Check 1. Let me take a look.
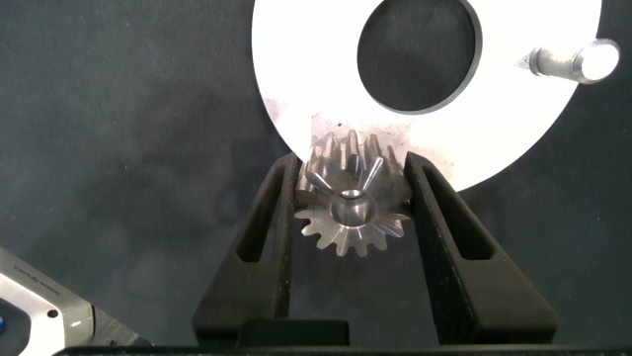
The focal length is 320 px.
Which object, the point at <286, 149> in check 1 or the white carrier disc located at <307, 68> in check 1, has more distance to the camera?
The point at <286, 149> in check 1.
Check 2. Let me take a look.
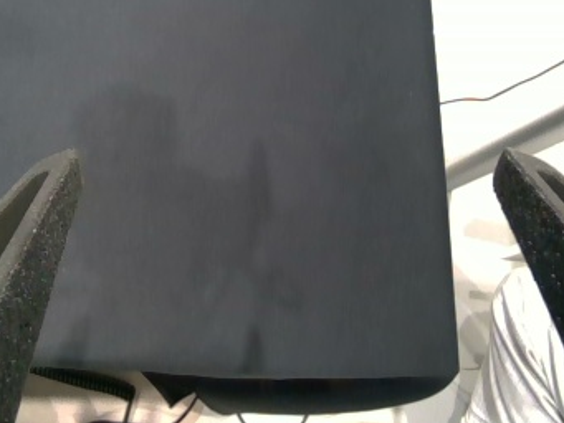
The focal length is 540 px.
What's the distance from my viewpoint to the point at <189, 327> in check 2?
32.5 cm.
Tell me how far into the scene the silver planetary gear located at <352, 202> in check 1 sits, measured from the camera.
10.8 cm.
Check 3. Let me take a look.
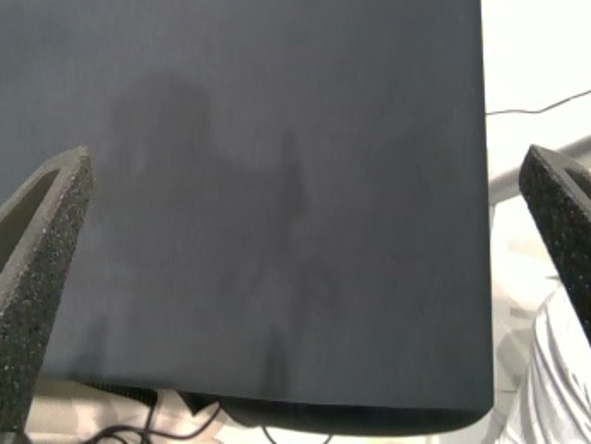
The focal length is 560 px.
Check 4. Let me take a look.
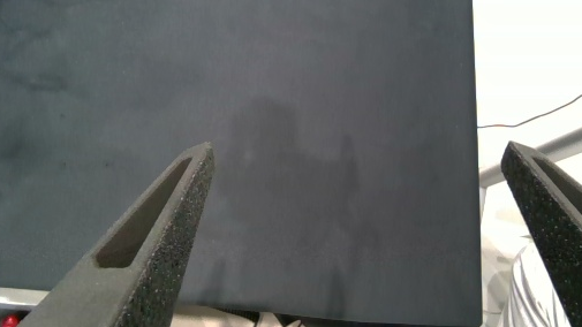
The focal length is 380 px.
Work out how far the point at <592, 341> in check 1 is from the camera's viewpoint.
21.0 cm.
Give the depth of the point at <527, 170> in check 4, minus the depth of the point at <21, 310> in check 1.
-17.1 cm.
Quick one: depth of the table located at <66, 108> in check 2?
33.1 cm.
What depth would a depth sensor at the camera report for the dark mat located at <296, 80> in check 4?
39.3 cm.
